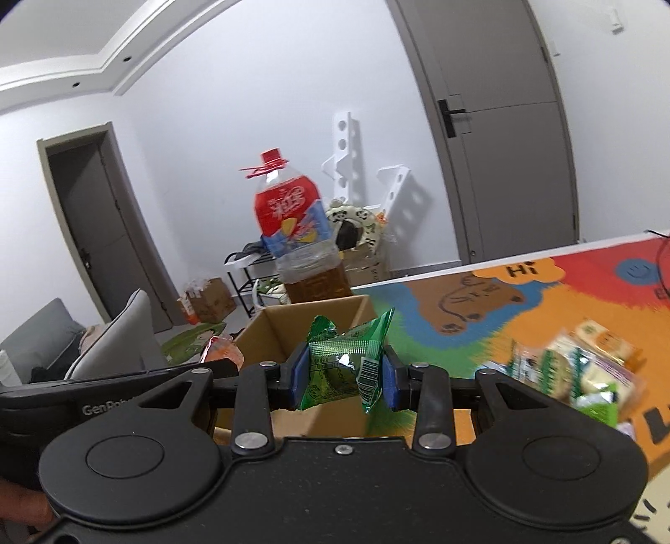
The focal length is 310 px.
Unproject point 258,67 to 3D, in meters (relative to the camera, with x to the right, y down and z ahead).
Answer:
(-0.555, -1.361, 1.661)

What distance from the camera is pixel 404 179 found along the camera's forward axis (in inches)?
65.21

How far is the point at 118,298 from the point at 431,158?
3.023 m

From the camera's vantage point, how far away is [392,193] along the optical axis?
1.727 m

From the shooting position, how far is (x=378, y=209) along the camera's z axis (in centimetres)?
180.0

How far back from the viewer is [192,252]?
246.3 cm

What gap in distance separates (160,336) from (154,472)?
10.268 feet

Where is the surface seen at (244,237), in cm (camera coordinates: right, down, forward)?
(-74.7, -29.4, 227.8)

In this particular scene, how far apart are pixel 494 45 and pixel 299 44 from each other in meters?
1.180

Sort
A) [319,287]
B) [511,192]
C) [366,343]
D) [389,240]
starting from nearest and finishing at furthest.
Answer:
1. [366,343]
2. [319,287]
3. [511,192]
4. [389,240]

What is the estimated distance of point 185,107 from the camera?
1.885 m

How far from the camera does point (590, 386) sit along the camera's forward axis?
8.27 inches

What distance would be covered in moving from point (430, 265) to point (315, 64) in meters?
1.490

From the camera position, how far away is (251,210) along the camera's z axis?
7.080 ft

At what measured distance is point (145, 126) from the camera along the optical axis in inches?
79.38

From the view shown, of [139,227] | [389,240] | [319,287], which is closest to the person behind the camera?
[319,287]

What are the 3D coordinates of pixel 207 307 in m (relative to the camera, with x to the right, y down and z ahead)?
(-1.124, 0.264, 2.410)

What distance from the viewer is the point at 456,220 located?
1828 millimetres

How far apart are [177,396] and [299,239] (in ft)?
1.317

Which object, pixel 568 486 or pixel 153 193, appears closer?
pixel 568 486

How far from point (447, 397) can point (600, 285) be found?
1.471ft

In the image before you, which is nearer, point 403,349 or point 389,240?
point 403,349

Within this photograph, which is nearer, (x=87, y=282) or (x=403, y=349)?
(x=403, y=349)
